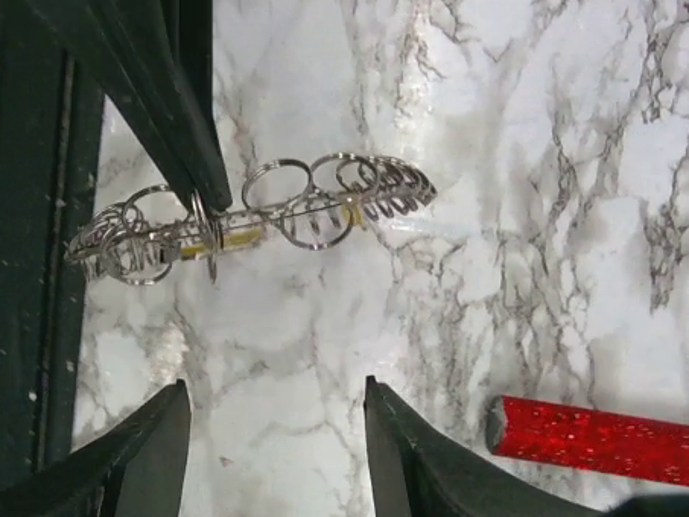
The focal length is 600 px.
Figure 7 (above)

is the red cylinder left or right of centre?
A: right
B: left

A

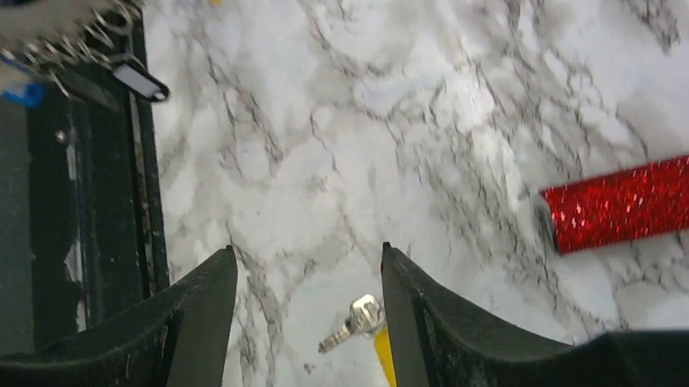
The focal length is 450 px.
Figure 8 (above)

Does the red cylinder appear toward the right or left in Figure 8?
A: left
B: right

B

